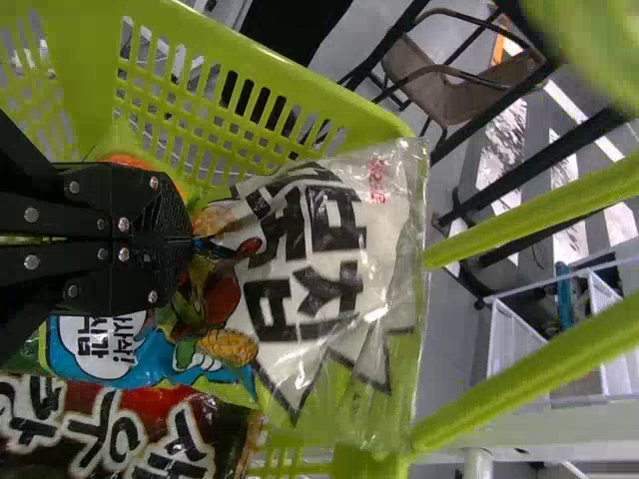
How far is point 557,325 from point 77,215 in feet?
7.37

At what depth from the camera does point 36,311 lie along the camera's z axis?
0.10 meters

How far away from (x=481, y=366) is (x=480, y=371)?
0.077 ft

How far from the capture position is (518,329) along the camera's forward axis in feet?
5.79

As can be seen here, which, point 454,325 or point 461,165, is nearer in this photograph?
point 454,325

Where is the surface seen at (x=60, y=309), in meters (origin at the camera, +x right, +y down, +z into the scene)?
(-0.078, 0.022, 0.115)

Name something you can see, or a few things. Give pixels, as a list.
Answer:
- blue-and-green packet [150, 354]
- white-and-green snack bag [310, 259]
- dark red snack bag [120, 429]

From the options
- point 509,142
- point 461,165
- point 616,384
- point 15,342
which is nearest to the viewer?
point 15,342

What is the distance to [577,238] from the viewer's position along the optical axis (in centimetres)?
280.3

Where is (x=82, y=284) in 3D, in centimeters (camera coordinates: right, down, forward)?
(-7.1, 1.4, 11.5)

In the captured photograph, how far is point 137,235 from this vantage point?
0.445 ft

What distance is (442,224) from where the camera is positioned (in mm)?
1898

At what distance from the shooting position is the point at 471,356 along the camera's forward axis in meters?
1.65

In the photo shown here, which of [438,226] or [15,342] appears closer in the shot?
[15,342]

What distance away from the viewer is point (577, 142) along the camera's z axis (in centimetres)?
152.8

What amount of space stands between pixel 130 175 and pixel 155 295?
0.144ft

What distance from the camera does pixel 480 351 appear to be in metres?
1.65

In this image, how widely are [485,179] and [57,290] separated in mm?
2556
